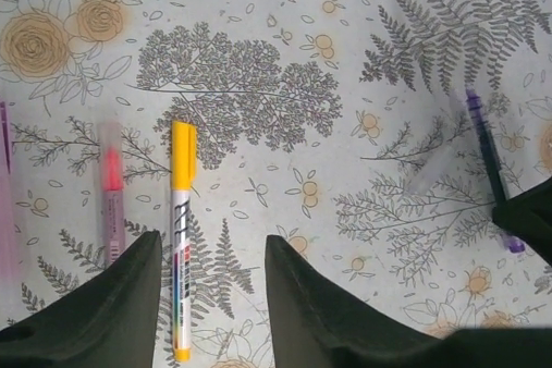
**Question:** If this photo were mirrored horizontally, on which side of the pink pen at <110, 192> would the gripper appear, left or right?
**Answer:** Left.

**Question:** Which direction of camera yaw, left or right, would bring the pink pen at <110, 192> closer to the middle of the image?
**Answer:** Left.

